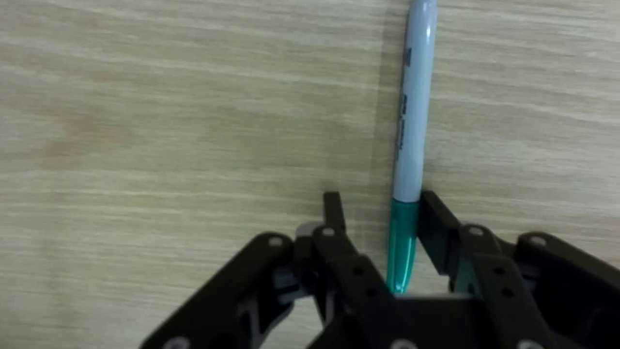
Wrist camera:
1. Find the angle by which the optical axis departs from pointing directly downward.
approx. 18 deg
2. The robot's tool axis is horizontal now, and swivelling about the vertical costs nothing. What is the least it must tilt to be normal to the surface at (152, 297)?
approx. 90 deg
